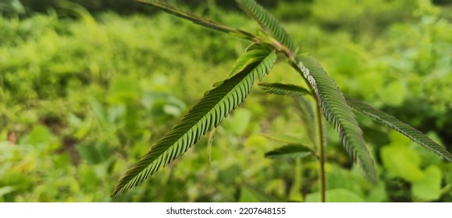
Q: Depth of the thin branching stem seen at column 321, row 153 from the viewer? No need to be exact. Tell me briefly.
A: The camera is 9 inches from the thin branching stem seen at column 321, row 153.
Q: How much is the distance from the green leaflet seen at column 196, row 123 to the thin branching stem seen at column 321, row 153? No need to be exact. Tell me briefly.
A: Straight line: 3 inches.
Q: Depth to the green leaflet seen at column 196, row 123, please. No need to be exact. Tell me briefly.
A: Its depth is about 7 inches.
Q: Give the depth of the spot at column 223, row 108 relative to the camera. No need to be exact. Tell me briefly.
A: It's about 7 inches away.
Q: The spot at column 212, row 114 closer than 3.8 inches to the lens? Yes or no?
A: No.
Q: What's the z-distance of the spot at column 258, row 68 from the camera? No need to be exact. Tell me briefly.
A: Depth: 8 inches.
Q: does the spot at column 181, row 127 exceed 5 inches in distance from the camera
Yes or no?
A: Yes.
